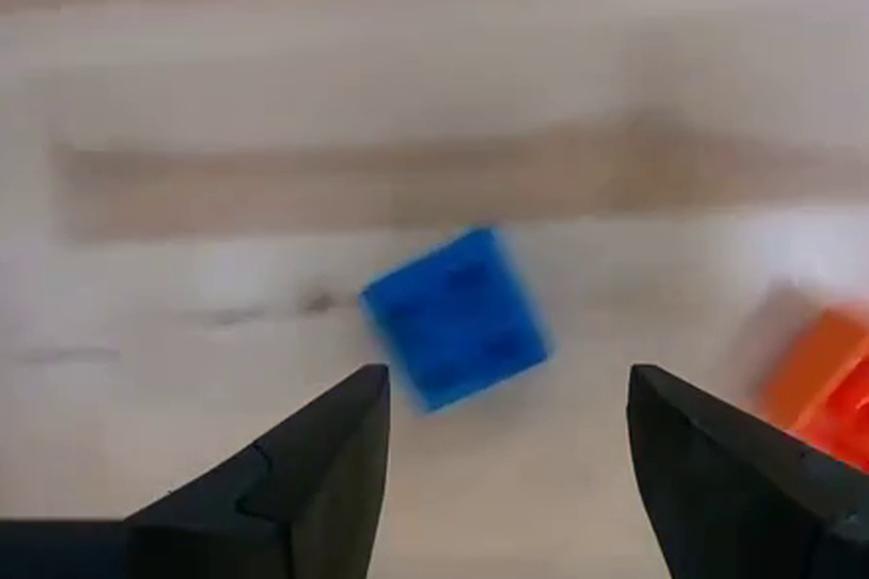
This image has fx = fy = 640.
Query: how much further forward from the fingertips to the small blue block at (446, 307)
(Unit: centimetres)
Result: 3.2 centimetres
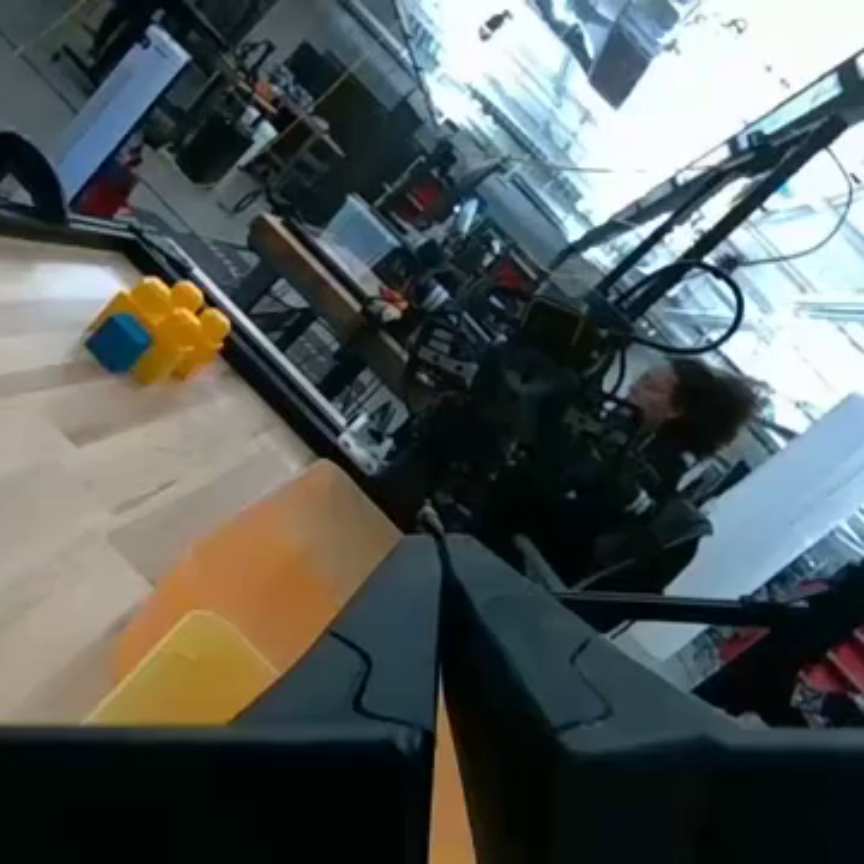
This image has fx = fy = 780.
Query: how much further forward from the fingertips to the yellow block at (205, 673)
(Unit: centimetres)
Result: 15.5 centimetres
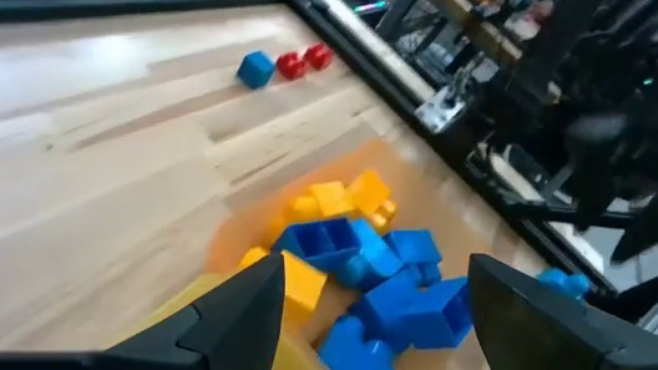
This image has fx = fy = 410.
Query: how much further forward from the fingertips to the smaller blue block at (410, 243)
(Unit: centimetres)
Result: 28.6 centimetres
